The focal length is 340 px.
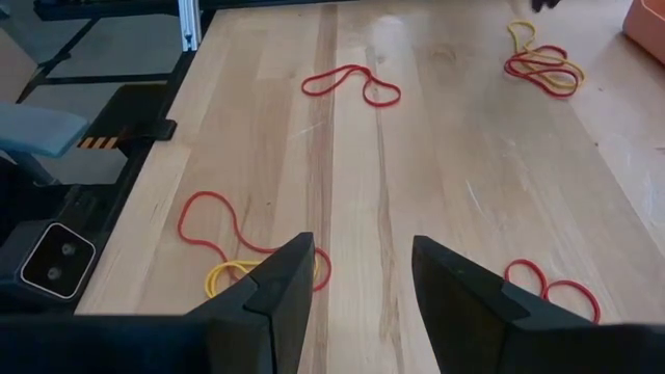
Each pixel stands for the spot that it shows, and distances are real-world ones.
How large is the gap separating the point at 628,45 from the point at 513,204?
28.3cm

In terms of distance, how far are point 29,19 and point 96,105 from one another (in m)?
1.431

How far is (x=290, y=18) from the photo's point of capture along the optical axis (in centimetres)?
47.7

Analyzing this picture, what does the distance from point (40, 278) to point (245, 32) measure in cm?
37.2

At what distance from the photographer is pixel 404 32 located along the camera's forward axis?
0.431 meters

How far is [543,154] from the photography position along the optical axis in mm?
296

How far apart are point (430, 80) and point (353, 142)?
0.409 feet

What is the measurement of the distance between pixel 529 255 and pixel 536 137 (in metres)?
0.125

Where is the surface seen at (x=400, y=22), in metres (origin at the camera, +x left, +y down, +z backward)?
(-0.087, -0.222, -0.447)

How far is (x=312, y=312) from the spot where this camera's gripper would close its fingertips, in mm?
138

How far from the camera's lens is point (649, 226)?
24.7cm

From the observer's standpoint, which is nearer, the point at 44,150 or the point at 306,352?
the point at 306,352

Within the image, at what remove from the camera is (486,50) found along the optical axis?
0.395 metres

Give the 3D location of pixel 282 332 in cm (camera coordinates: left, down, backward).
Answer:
(1.0, 2.8, -6.5)

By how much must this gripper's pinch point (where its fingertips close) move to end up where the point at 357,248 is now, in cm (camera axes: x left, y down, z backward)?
(-0.7, 2.6, -14.4)

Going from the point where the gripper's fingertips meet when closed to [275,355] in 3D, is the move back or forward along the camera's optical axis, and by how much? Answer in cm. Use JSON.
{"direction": "back", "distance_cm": 4.7}

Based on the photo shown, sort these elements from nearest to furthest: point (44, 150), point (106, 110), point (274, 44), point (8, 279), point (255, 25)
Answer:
point (8, 279)
point (274, 44)
point (255, 25)
point (44, 150)
point (106, 110)

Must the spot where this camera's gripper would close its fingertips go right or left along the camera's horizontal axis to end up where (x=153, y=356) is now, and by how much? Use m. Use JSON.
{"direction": "left", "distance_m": 0.030}

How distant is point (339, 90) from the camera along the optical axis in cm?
36.8

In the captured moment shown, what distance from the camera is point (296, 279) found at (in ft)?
0.246

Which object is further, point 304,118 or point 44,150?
point 44,150

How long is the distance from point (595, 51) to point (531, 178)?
0.720 ft

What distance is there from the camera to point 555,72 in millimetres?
362

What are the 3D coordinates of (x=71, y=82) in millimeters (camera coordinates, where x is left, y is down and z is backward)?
(1518, -612, -1920)

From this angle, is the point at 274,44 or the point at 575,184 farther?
the point at 274,44

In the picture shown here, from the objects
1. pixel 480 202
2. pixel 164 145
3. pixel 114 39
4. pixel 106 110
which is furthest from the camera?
pixel 114 39

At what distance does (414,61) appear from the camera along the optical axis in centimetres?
39.2
